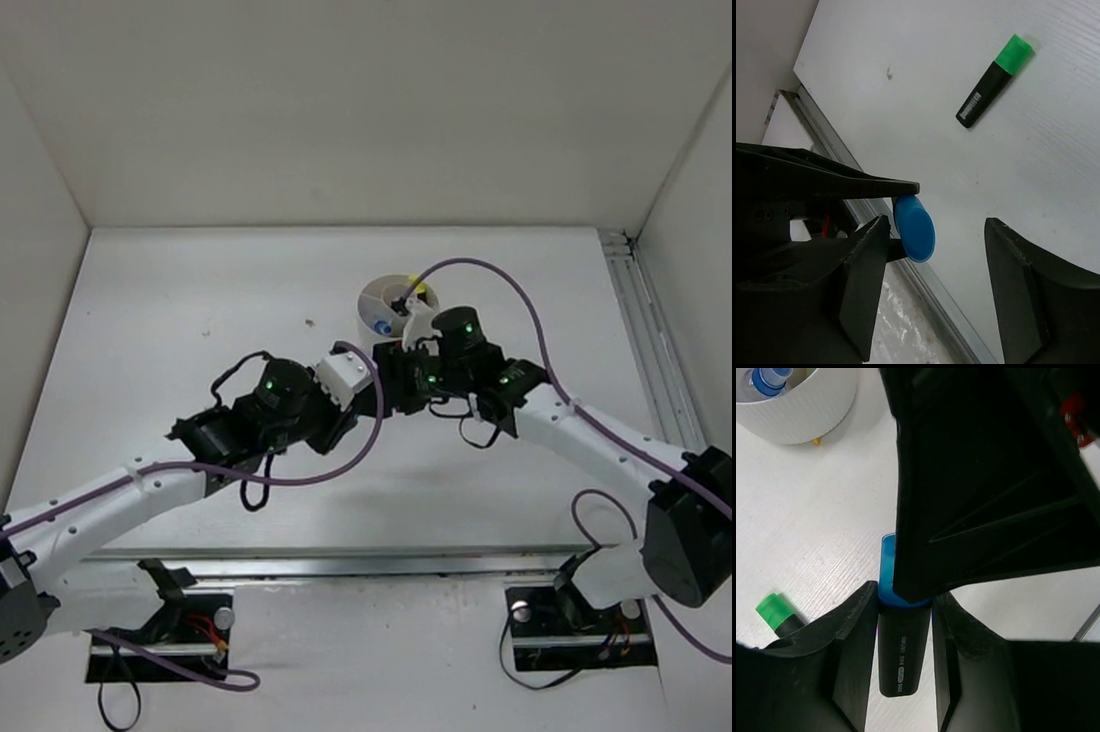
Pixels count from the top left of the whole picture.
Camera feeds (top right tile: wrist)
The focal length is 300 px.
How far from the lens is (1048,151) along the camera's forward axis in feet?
0.909

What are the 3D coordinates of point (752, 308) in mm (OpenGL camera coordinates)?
(-26, -20, -48)

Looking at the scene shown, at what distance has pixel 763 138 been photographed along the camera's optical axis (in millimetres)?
727

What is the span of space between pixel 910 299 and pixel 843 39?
0.437 metres

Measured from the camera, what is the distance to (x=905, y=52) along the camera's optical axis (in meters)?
0.415

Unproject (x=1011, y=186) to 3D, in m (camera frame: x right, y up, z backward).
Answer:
(0.096, -0.004, -0.302)

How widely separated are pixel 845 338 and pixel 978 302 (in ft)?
0.887

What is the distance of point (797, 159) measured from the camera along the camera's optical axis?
15.5 centimetres

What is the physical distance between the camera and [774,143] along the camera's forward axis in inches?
26.97

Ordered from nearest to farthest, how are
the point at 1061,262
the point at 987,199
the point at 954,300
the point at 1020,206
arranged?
the point at 1061,262, the point at 1020,206, the point at 987,199, the point at 954,300

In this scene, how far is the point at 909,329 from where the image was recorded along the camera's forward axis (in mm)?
389

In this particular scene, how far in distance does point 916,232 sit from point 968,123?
0.722ft

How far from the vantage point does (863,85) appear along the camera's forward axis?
0.476 meters

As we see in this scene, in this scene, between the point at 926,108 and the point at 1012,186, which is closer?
the point at 1012,186

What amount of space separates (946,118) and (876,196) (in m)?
0.236

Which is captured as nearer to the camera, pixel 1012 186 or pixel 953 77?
pixel 1012 186

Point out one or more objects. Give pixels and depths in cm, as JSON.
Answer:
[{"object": "green-capped highlighter", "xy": [994, 79], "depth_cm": 30.4}]

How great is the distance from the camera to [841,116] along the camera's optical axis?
0.517m
